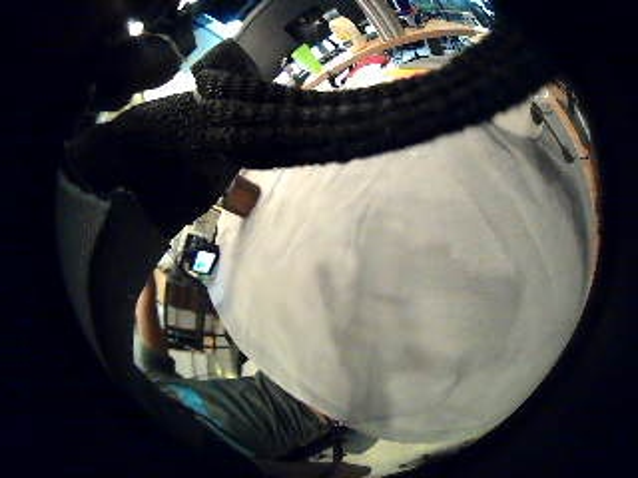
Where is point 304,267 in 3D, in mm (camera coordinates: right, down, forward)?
(-27, 75, 222)

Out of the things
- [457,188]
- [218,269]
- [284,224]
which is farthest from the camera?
[218,269]

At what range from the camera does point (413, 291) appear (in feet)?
0.43

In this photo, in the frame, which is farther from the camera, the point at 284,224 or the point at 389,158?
the point at 284,224

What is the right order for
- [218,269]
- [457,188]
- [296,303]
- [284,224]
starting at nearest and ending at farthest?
1. [457,188]
2. [296,303]
3. [284,224]
4. [218,269]

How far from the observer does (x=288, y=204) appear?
1.028 ft

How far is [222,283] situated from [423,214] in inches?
20.33

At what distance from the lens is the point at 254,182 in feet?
1.68

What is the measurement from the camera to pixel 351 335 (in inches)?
5.71

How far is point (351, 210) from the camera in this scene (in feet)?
0.69

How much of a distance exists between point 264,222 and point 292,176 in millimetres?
126

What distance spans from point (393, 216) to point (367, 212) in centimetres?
3.4

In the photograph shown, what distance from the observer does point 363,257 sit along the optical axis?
176 millimetres

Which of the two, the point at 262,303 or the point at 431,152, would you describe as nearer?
the point at 431,152

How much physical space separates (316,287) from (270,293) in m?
0.10

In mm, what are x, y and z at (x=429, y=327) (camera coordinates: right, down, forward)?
(103, 106, 107)

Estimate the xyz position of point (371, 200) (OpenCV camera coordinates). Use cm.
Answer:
(6.6, -2.3, 19.8)

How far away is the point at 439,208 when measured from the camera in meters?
0.14

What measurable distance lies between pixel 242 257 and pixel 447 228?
0.41 m

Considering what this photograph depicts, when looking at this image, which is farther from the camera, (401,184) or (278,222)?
(278,222)

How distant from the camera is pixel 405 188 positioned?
176mm

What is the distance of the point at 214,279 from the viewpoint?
44.4 centimetres

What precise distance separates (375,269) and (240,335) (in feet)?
1.03
